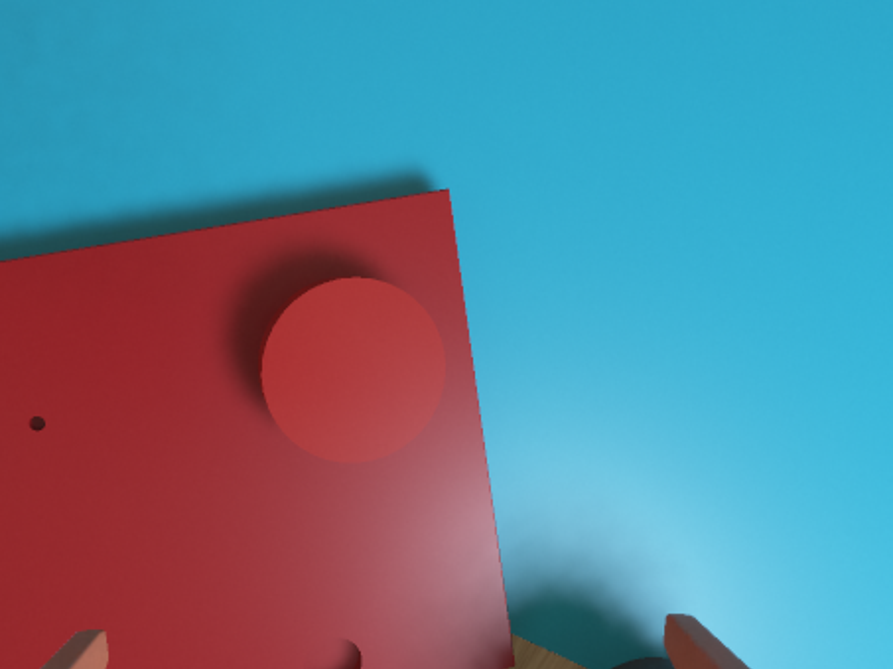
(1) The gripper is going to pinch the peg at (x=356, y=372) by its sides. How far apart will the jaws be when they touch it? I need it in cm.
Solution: 5
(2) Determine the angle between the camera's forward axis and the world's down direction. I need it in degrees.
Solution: 20
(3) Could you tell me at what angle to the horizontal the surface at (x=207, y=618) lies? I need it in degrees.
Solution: 0
